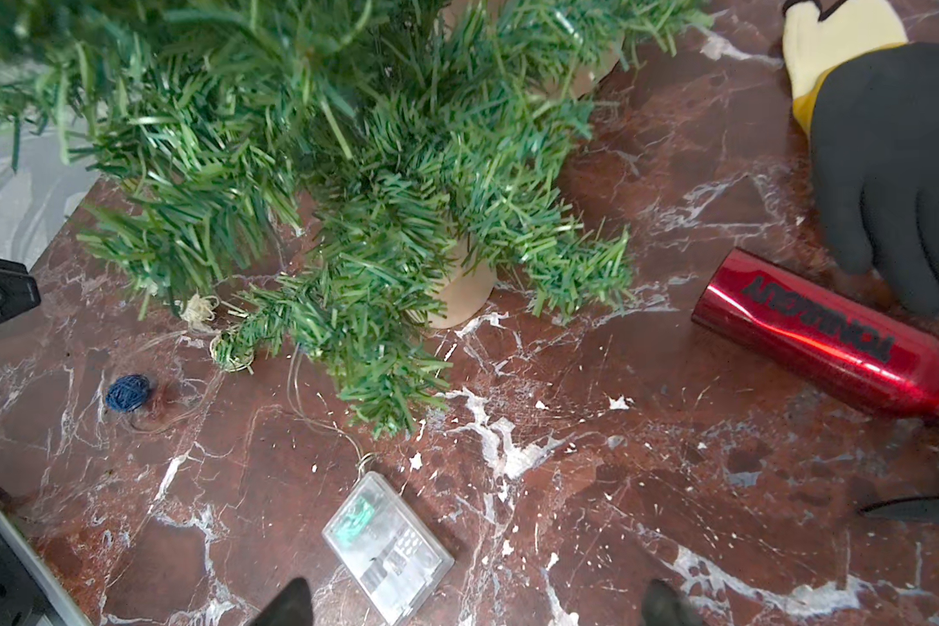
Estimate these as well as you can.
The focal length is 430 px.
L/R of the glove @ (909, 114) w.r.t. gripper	right
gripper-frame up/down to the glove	4 in up
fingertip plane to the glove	9 in
